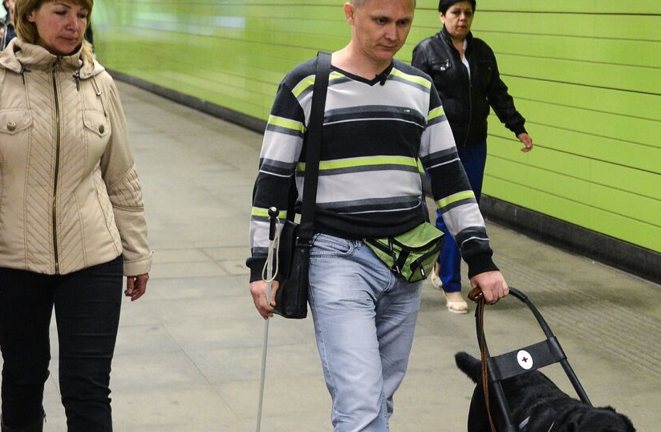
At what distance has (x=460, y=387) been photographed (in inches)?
215

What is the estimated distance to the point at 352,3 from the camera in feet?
11.3

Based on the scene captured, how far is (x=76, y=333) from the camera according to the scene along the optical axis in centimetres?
348

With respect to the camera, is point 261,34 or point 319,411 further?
point 261,34

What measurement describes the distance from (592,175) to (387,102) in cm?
555

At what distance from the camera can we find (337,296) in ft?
11.2

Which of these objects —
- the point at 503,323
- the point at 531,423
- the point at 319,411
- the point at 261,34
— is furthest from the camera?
the point at 261,34

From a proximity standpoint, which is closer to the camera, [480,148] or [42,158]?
[42,158]

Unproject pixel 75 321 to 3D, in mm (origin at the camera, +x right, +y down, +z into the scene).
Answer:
(-728, 303, 3486)

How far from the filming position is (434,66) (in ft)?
22.1

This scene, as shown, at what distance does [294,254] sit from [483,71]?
3.70 m

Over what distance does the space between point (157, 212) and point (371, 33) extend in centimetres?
703

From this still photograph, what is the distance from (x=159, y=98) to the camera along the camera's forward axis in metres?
22.7

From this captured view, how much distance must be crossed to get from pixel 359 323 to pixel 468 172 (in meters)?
3.76

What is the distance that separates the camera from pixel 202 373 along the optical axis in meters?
5.68

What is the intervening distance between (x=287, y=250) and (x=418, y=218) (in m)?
0.41

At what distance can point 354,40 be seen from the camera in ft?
11.5

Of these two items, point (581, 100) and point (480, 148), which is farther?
point (581, 100)

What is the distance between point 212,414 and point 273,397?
336 millimetres

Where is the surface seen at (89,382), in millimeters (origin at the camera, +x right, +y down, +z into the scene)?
(-688, 476, 3475)

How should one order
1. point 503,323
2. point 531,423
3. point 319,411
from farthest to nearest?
point 503,323, point 319,411, point 531,423

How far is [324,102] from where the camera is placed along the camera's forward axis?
3.42 m

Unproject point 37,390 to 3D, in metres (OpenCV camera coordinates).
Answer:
(-0.90, 0.54, 3.75)
